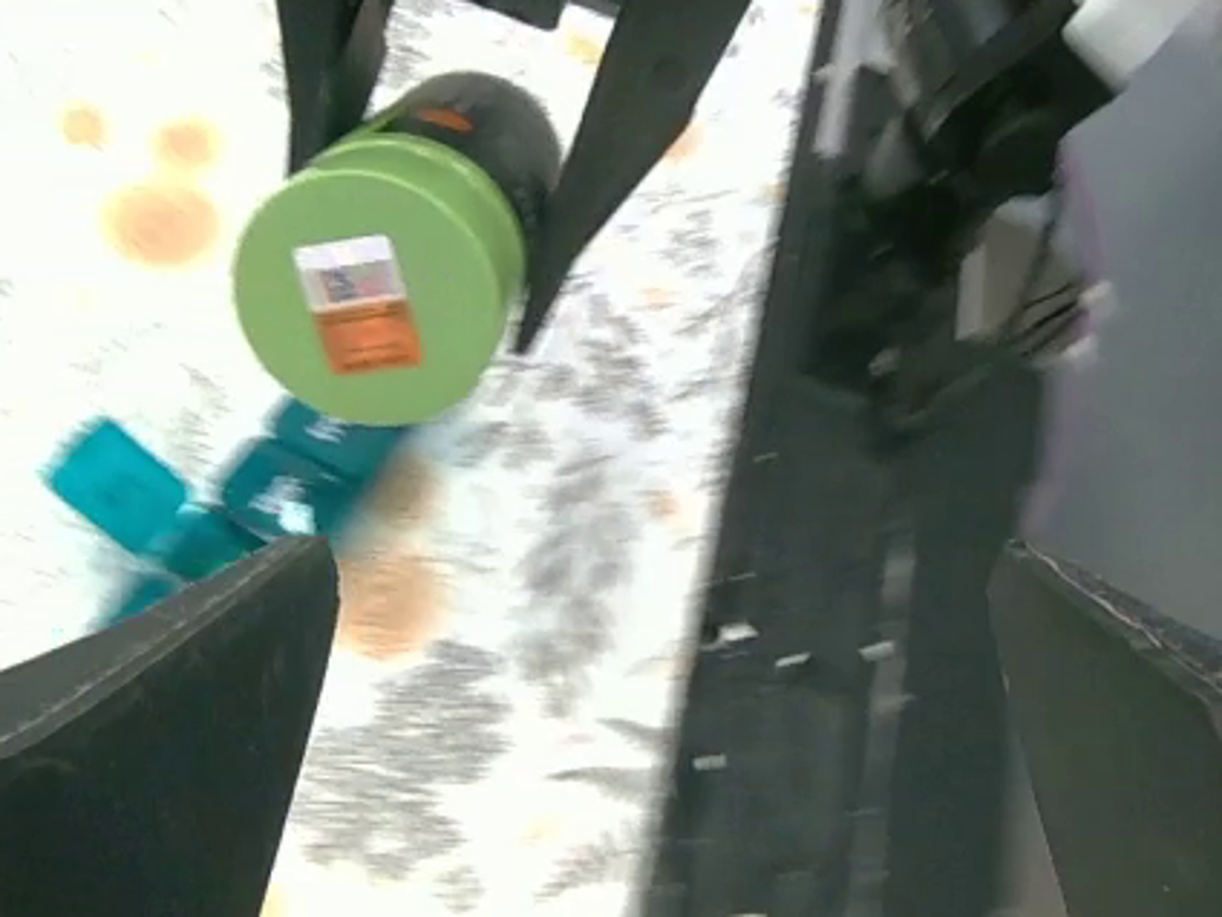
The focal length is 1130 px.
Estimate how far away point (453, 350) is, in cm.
20.9
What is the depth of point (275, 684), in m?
0.128
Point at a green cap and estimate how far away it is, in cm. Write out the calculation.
Location: (381, 269)
Opposite edges: (283, 382), (488, 176)
Apparent size = √((488 − 283)² + (382 − 176)²) = 291 px
Actual size ≈ 5.5 cm
Depth = focal length × actual size / apparent size = 1130 × 5.5 / 291 = 21.4 cm
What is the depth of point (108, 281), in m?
0.409
